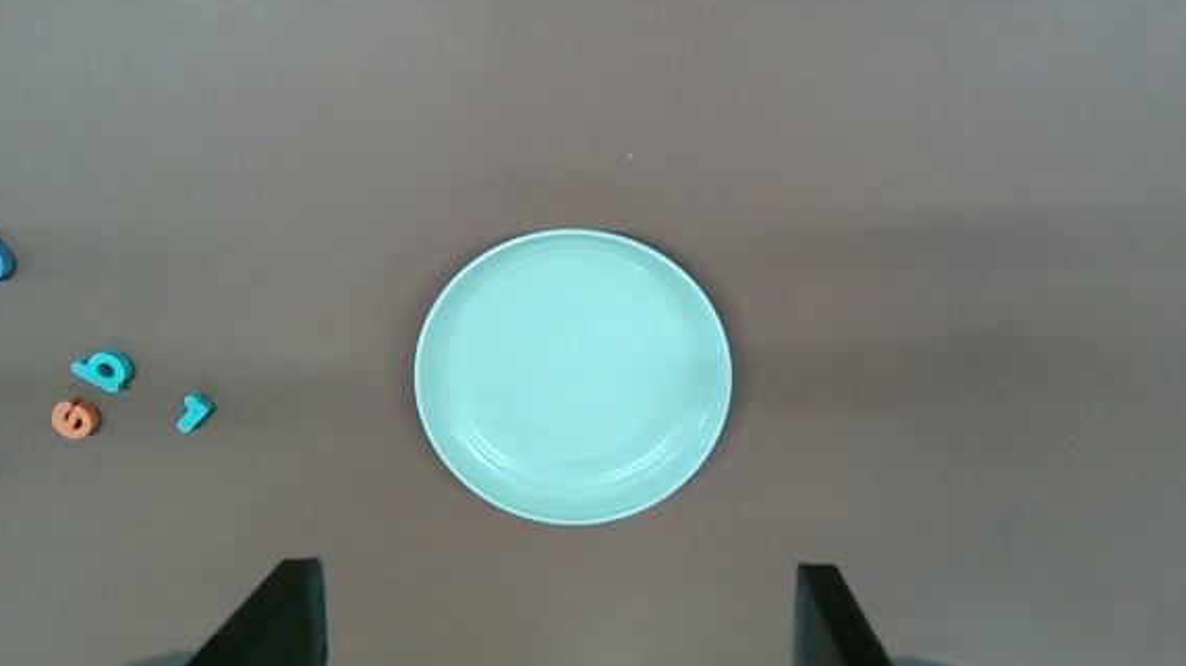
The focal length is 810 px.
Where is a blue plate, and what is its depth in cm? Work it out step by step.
Position in the image: (571, 374)
Edge pixels: (415, 377), (730, 377)
Span in pixels = 730 - 415 = 315 px
Real span ≈ 19.7 cm
Distance from the camera = focal length · real span / span in pixels = 810 · 19.7 / 315 = 50.7 cm
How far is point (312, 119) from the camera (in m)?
0.481
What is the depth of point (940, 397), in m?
0.532
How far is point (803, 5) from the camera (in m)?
0.466
